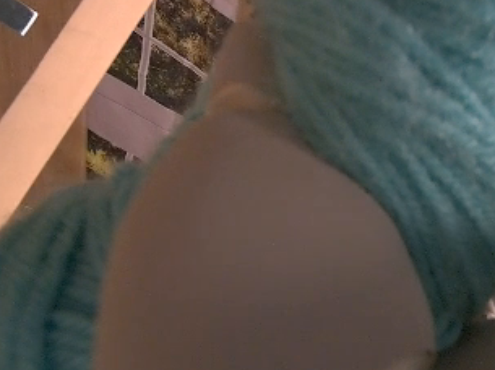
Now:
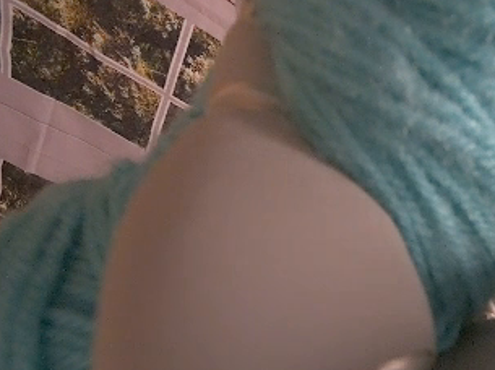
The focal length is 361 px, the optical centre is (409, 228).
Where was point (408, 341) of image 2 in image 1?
moved
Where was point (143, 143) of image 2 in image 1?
hidden
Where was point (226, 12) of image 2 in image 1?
hidden
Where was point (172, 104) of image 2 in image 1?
hidden
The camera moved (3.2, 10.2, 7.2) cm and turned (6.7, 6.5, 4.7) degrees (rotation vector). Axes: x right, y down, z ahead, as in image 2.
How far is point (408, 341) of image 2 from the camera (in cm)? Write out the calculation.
Match in image 1: it moved, so can't triangulate
Estimated depth ≈ 6.3 cm
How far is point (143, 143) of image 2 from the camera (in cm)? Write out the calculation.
Match in image 1: hidden, so can't triangulate
Estimated depth ≈ 59.5 cm
